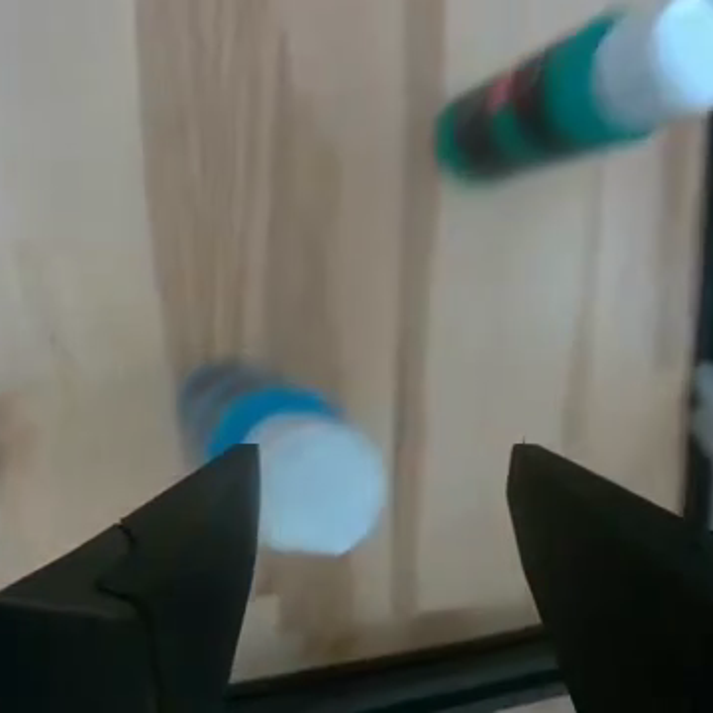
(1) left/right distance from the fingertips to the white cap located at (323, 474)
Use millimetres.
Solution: 13mm to the left
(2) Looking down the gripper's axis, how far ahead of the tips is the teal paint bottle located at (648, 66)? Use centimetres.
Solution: 6.7cm
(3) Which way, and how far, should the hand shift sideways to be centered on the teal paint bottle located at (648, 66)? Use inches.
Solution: 2.4in to the right
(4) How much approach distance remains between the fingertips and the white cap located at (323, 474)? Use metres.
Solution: 0.023m
